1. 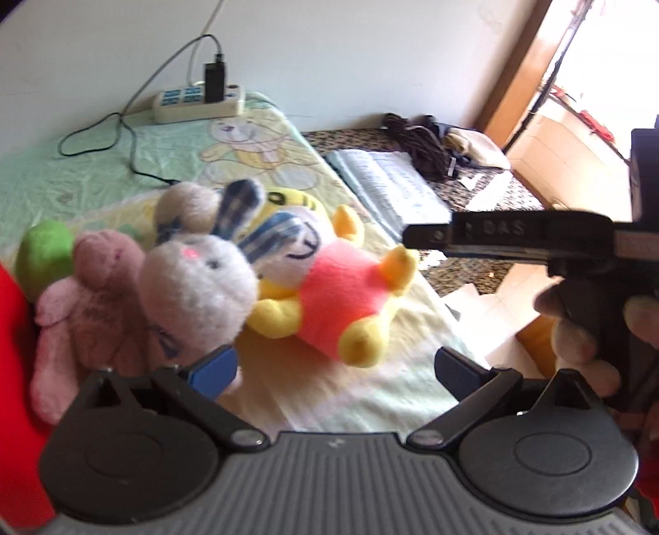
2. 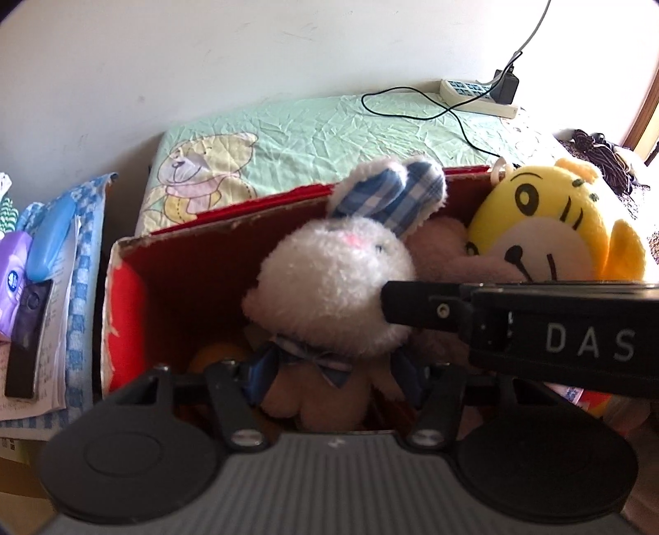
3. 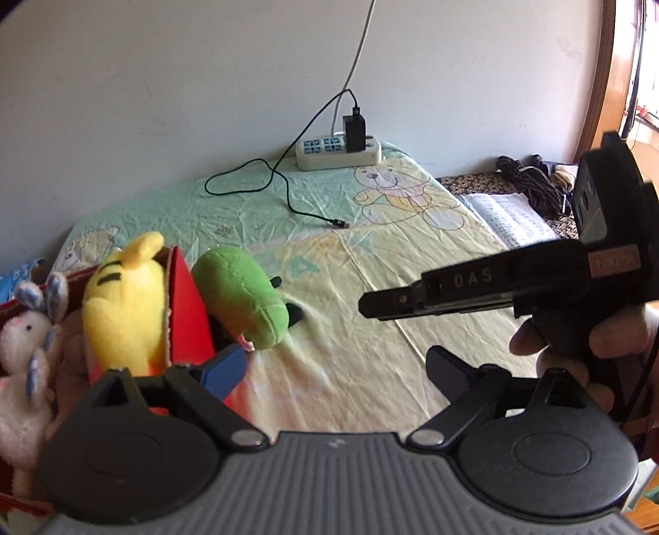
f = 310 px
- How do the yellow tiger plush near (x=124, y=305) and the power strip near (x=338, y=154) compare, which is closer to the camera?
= yellow tiger plush
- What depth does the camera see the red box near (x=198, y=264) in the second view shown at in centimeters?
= 16.3
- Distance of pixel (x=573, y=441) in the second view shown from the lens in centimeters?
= 4.7
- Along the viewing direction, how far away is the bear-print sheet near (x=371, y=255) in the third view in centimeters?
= 39.9
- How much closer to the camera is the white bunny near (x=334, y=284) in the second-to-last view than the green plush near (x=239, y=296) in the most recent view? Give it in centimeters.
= 15.0
